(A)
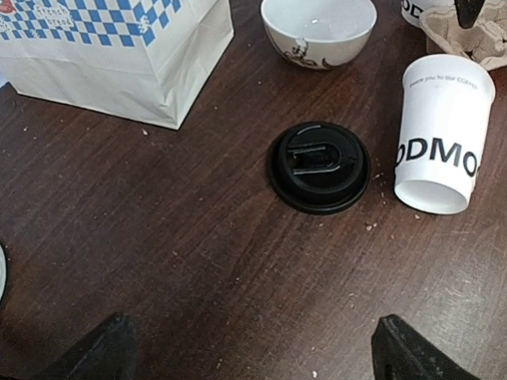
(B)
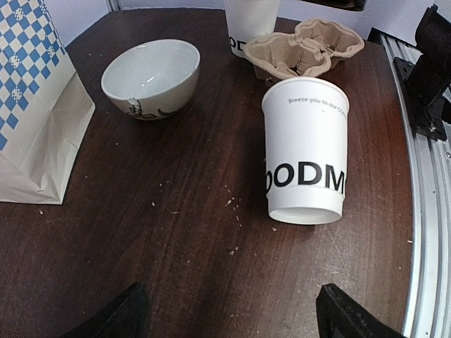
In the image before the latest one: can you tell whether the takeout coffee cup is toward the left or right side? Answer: Right
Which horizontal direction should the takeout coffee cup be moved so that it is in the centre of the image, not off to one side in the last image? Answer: Left
